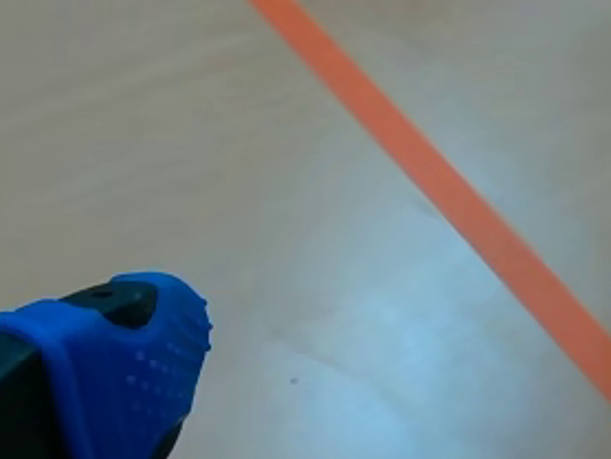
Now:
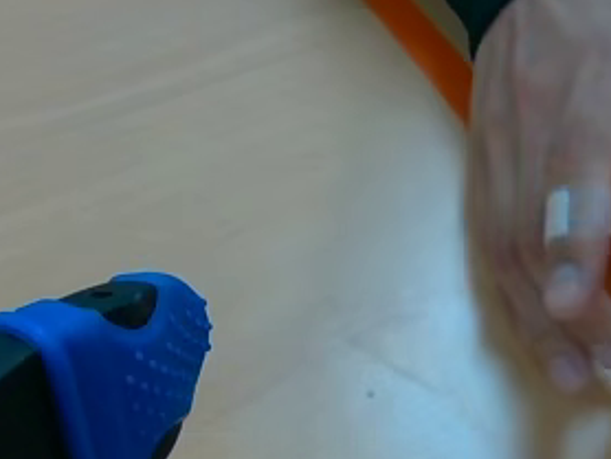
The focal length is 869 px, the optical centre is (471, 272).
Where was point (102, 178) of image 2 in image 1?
[19, 193]
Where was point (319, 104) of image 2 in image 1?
[231, 118]
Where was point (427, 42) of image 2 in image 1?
[332, 61]
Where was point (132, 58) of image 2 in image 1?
[45, 79]
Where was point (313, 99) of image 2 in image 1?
[225, 114]
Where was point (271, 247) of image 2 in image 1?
[191, 250]
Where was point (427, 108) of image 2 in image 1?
[335, 120]
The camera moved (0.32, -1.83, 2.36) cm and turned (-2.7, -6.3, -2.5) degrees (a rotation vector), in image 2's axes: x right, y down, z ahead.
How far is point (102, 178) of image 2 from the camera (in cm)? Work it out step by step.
Match in image 1: (19, 193)
Lens distortion: small
With the camera's turn undone = (19, 193) rotated by (2.7, 6.3, 2.5) degrees = (137, 140)
Disparity in y = 140 - 178 = -38 px
Pixels from centre = 140 - 272 = -132 px
Depth = (focal length × move down - pixels from centre × move ahead) / disparity = (869 × (-1.83) - (-132) × 2.36) / (-38) = (-1590.27 - (-311.52)) / (-38) = -1278.75 / (-38) = 33.7 cm
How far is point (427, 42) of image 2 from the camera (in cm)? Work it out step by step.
Match in image 1: (332, 61)
Lens distortion: small
With the camera's turn undone = (332, 61) rotated by (2.7, 6.3, 2.5) degrees = (438, 16)
Disparity in y = 16 - 42 = -26 px
Pixels from centre = 16 - 272 = -256 px
Depth = (focal length × move down - pixels from centre × move ahead) / disparity = (869 × (-1.83) - (-256) × 2.36) / (-26) = (-1590.27 - (-604.16)) / (-26) = -986.11 / (-26) = 37.9 cm
